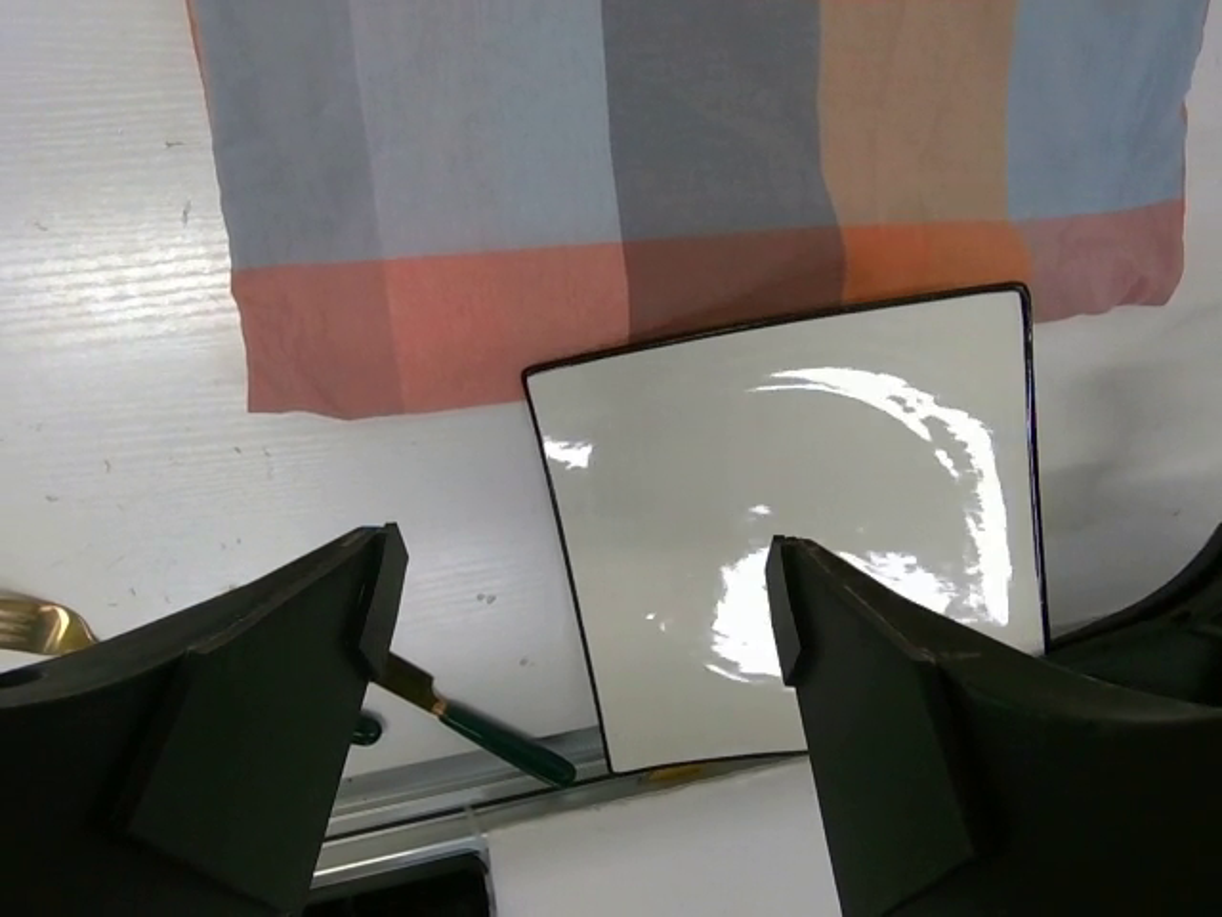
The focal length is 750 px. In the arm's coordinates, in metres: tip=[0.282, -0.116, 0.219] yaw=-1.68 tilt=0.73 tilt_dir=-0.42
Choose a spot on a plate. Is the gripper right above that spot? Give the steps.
Plate: pixel (867, 430)
Spot straight below the gripper: (485, 416)
Offset right in the picture ~ 0.167 m
Offset up in the picture ~ -0.005 m
Picture right, in the arm's axes = (cos(yaw), sin(yaw)) = (cos(-1.68), sin(-1.68)) = (-0.109, -0.994)
Picture up, in the arm's axes = (-sin(yaw), cos(yaw)) = (0.994, -0.109)
Move = offset right * picture right + offset up * picture up = 0.167 * (-0.109, -0.994) + (-0.005) * (0.994, -0.109) = (-0.023, -0.165) m
Target = tip + move = (0.282, -0.116) + (-0.023, -0.165) = (0.259, -0.281) m
Length of the move = sqrt((-0.023)**2 + (-0.165)**2) = 0.167 m
Lined up (within 0.02 m)? 0.167 >= 0.02, so no
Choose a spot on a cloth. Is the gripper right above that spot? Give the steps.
Cloth: pixel (478, 190)
Spot straight below the gripper: (485, 416)
Offset right in the picture ~ -0.002 m
Offset up in the picture ~ 0.097 m
Picture right, in the arm's axes = (cos(yaw), sin(yaw)) = (cos(-1.68), sin(-1.68)) = (-0.109, -0.994)
Picture up, in the arm's axes = (-sin(yaw), cos(yaw)) = (0.994, -0.109)
Move = offset right * picture right + offset up * picture up = -0.002 * (-0.109, -0.994) + 0.097 * (0.994, -0.109) = (0.097, -0.009) m
Target = tip + move = (0.282, -0.116) + (0.097, -0.009) = (0.379, -0.125) m
Length of the move = sqrt(0.097**2 + (-0.009)**2) = 0.097 m
Lined up (within 0.02 m)? 0.097 >= 0.02, so no
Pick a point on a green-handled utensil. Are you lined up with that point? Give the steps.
Green-handled utensil: pixel (405, 679)
Spot straight below the gripper: (485, 416)
Offset right in the picture ~ -0.042 m
Offset up in the picture ~ -0.129 m
Picture right, in the arm's axes = (cos(yaw), sin(yaw)) = (cos(-1.68), sin(-1.68)) = (-0.109, -0.994)
Picture up, in the arm's axes = (-sin(yaw), cos(yaw)) = (0.994, -0.109)
Move = offset right * picture right + offset up * picture up = -0.042 * (-0.109, -0.994) + (-0.129) * (0.994, -0.109) = (-0.124, 0.056) m
Target = tip + move = (0.282, -0.116) + (-0.124, 0.056) = (0.158, -0.060) m
Length of the move = sqrt((-0.124)**2 + 0.056**2) = 0.136 m
Lined up (within 0.02 m)? 0.136 >= 0.02, so no
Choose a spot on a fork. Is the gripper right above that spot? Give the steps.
Fork: pixel (44, 629)
Spot straight below the gripper: (485, 416)
Offset right in the picture ~ -0.193 m
Offset up in the picture ~ -0.088 m
Picture right, in the arm's axes = (cos(yaw), sin(yaw)) = (cos(-1.68), sin(-1.68)) = (-0.109, -0.994)
Picture up, in the arm's axes = (-sin(yaw), cos(yaw)) = (0.994, -0.109)
Move = offset right * picture right + offset up * picture up = -0.193 * (-0.109, -0.994) + (-0.088) * (0.994, -0.109) = (-0.066, 0.201) m
Target = tip + move = (0.282, -0.116) + (-0.066, 0.201) = (0.216, 0.085) m
Length of the move = sqrt((-0.066)**2 + 0.201**2) = 0.212 m
Lined up (within 0.02 m)? 0.212 >= 0.02, so no
